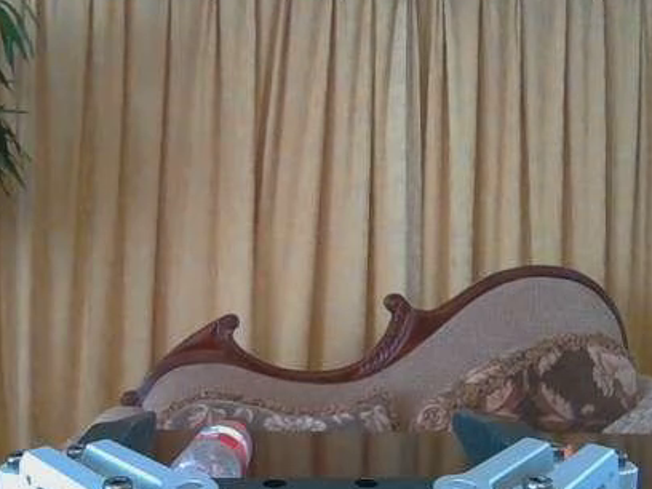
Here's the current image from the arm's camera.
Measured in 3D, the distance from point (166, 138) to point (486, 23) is 146 centimetres.
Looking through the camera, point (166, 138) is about 259 centimetres away.
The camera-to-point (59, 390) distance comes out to 247 centimetres.
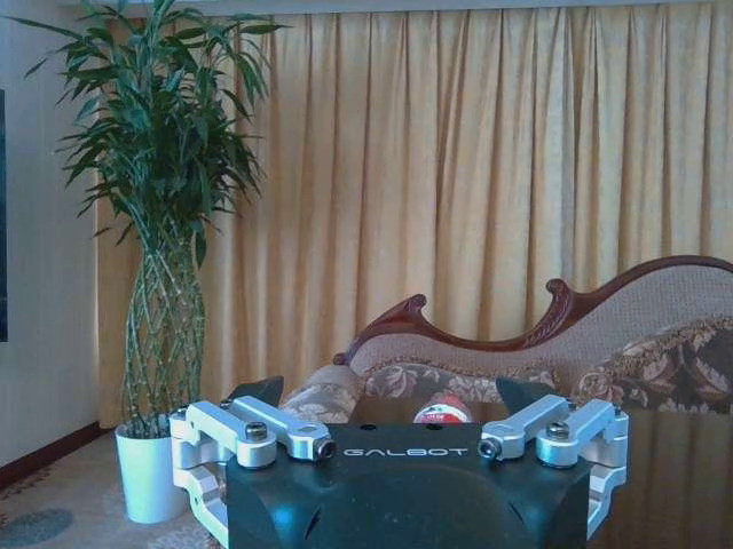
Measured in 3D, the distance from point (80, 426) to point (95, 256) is 94 centimetres.
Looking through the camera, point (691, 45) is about 226 centimetres away.
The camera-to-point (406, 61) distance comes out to 238 centimetres.
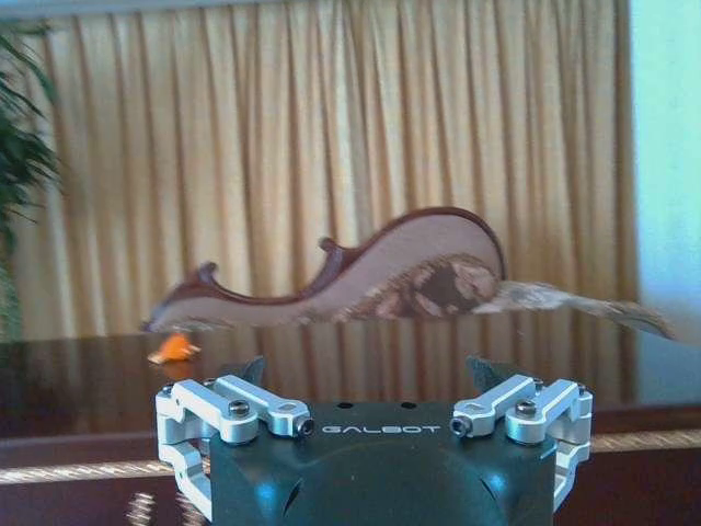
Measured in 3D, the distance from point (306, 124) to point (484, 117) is 104 centimetres.
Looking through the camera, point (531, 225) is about 254 centimetres away.
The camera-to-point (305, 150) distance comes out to 250 centimetres.
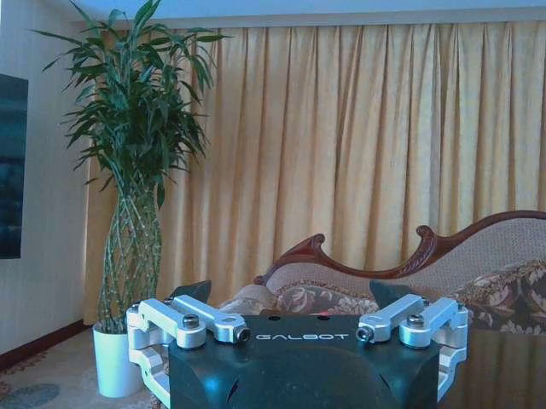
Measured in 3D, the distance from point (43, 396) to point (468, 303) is 215 centimetres.
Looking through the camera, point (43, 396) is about 174 centimetres away.
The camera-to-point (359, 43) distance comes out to 237 centimetres.
